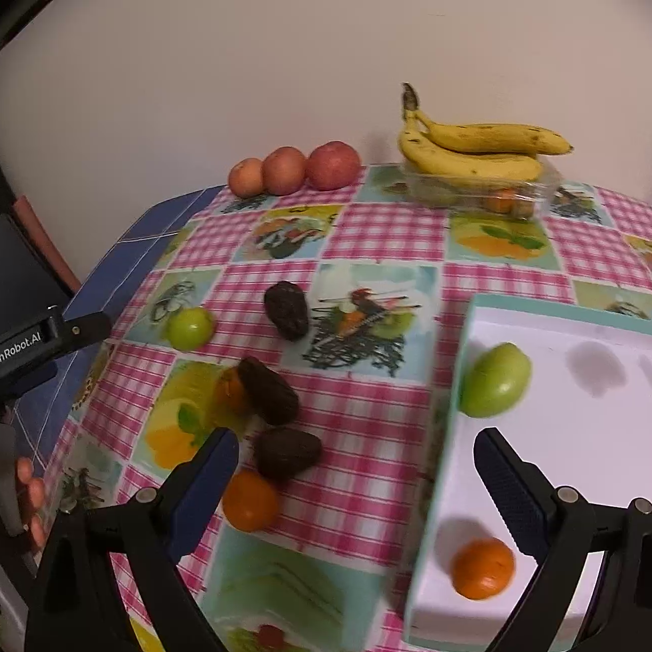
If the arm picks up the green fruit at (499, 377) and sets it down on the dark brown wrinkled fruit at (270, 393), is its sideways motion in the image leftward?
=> yes
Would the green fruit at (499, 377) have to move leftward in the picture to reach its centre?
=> yes
